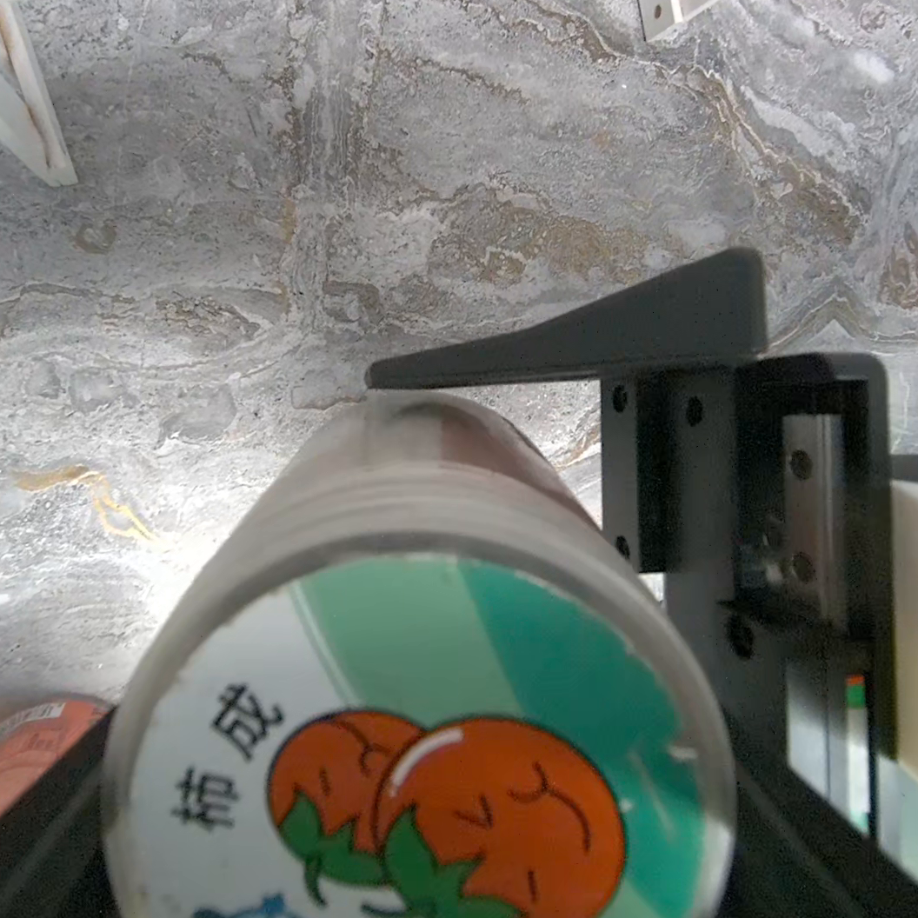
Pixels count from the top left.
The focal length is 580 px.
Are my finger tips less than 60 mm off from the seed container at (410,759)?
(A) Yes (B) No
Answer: (A) Yes
